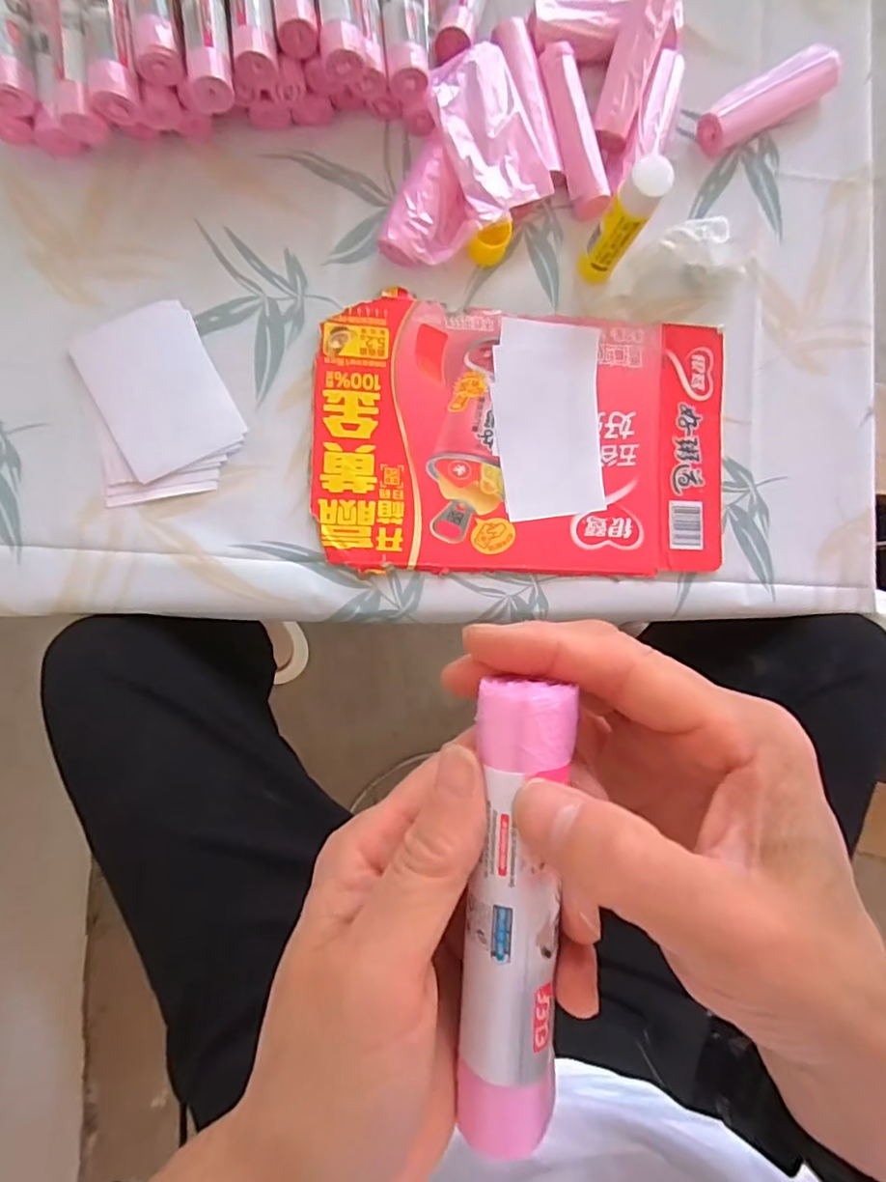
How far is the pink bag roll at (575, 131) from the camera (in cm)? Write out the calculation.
Edges: (552, 43), (595, 216)
Physical span ≈ 13.7 cm
Span in the image = √((595 - 552)² + (216 - 43)²) = 178 px
Focal length ≈ 600 px
Distance = focal length · physical span / span in the image = 600 · 13.7 / 178 = 46.2 cm
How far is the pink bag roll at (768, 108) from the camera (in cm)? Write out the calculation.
Edges: (696, 142), (840, 57)
Physical span ≈ 13.3 cm
Span in the image = √((840 - 696)² + (142 - 57)²) = 167 px
Distance = focal length · physical span / span in the image = 600 · 13.3 / 167 = 47.8 cm
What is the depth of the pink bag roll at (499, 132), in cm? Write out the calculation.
Edges: (457, 57), (515, 209)
Physical span ≈ 12.2 cm
Span in the image = √((515 - 457)² + (209 - 57)²) = 163 px
Distance = focal length · physical span / span in the image = 600 · 12.2 / 163 = 44.9 cm
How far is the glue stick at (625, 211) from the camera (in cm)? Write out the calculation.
Edges: (665, 157), (581, 278)
Physical span ≈ 10.4 cm
Span in the image = √((665 - 581)² + (278 - 157)²) = 147 px
Distance = focal length · physical span / span in the image = 600 · 10.4 / 147 = 42.4 cm
